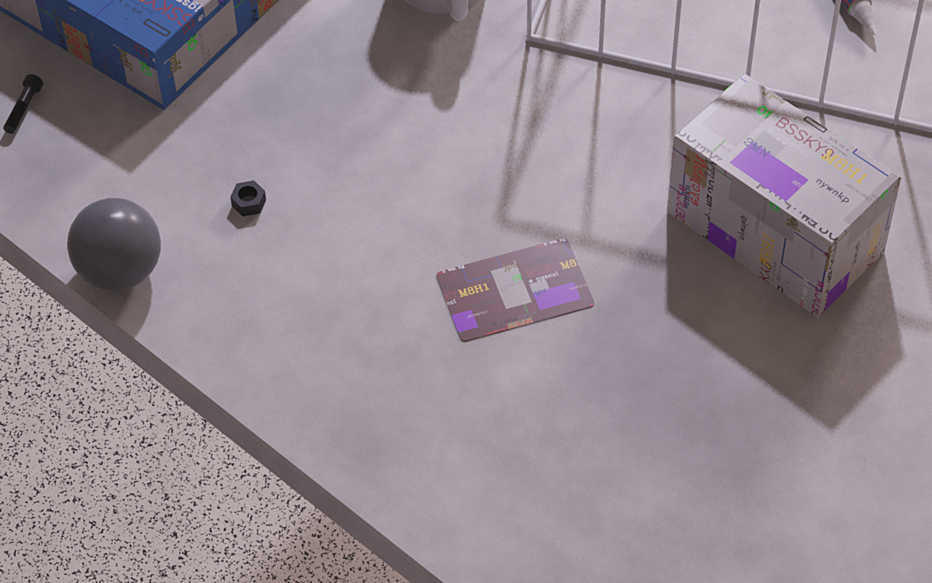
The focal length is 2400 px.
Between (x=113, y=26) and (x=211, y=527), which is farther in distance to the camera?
(x=211, y=527)

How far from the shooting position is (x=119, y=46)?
153.3cm

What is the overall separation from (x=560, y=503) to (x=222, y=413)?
21.0 cm

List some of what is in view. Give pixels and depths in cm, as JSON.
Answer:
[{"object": "ball", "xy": [113, 244], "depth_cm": 143.3}, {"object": "box", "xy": [781, 194], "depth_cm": 141.6}]

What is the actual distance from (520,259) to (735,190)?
14.3 cm

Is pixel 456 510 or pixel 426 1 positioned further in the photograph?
pixel 426 1

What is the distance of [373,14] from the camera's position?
5.257 feet

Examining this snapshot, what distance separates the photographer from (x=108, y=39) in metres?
1.536

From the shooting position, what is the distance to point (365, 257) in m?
1.488

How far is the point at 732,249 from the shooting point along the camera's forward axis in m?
1.478

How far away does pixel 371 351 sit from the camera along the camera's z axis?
4.752 feet

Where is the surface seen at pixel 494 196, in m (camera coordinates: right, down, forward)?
(0.018, -0.060, 1.514)

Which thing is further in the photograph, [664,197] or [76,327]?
[76,327]

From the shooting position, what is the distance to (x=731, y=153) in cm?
143.4

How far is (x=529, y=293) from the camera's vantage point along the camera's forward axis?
1470 mm

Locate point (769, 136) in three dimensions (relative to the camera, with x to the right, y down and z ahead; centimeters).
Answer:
(18.3, -9.3, 144.1)

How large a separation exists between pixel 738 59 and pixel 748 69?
0.035 metres

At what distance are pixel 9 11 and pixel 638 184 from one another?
17.22 inches
